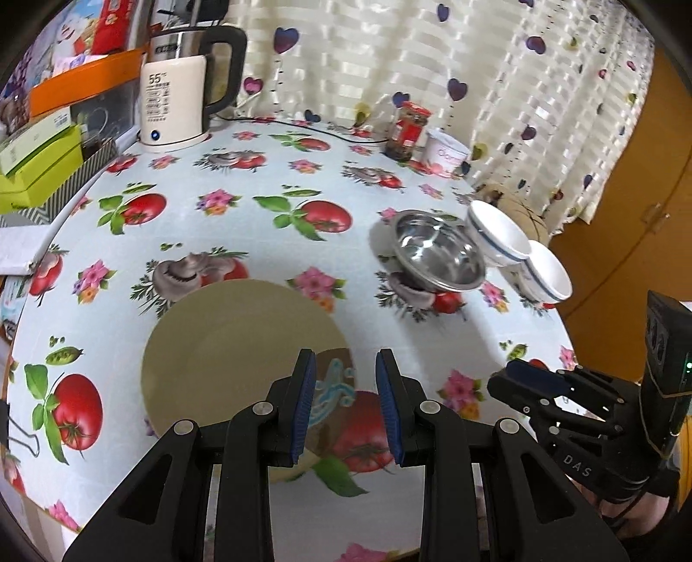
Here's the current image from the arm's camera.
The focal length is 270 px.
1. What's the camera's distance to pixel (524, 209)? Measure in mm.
Approx. 678 millimetres.
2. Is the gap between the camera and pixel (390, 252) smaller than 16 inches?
Yes.
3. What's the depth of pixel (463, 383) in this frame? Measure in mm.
Approx. 231 millimetres.
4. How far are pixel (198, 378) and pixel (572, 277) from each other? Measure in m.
Approx. 1.200 metres.
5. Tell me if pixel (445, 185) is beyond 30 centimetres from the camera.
Yes.
